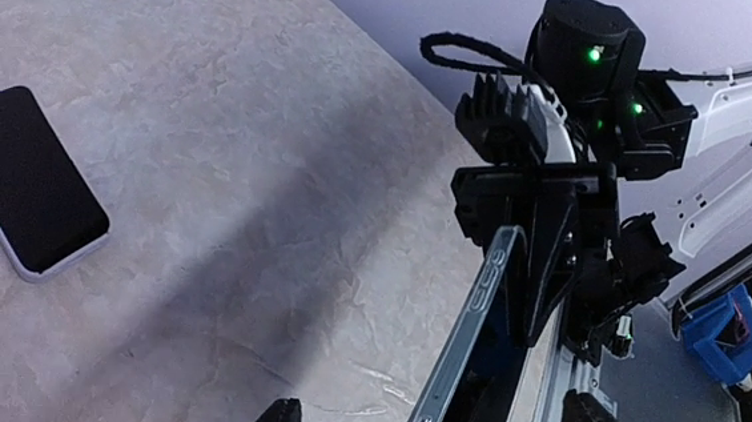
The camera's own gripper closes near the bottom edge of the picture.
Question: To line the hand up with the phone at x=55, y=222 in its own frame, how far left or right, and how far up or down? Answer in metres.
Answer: left: 0.232 metres / down: 0.034 metres

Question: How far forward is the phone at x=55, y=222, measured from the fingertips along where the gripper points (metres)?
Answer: approx. 0.134 metres

